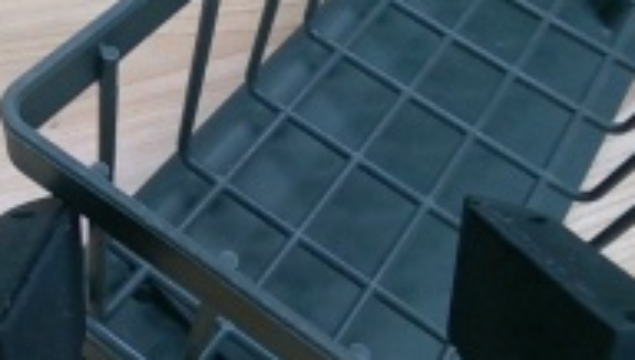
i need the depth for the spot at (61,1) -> 23.3 cm
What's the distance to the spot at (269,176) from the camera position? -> 19.8 cm
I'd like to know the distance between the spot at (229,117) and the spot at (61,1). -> 7.7 cm
